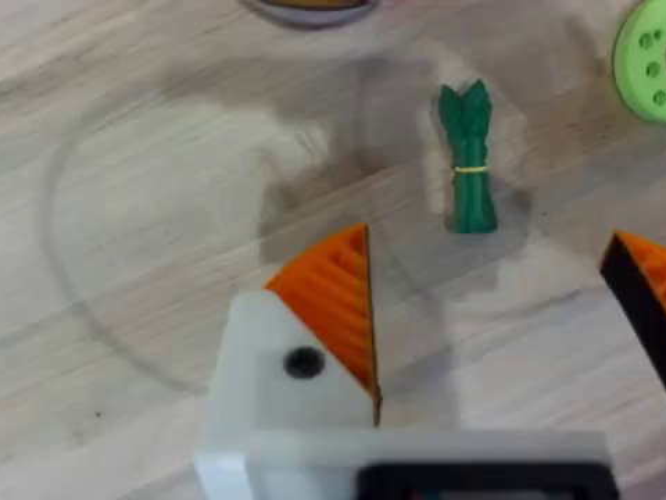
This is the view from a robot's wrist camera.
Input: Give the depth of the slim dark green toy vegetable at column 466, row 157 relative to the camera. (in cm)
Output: Maybe 33.0 centimetres.
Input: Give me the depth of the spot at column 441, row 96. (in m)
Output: 0.338 metres or so.
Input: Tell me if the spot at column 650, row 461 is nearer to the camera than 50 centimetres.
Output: Yes
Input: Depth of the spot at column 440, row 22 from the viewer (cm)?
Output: It's 33.9 centimetres away.
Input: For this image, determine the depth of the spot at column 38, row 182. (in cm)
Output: Its depth is about 33.7 centimetres.
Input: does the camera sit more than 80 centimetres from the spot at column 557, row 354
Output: No
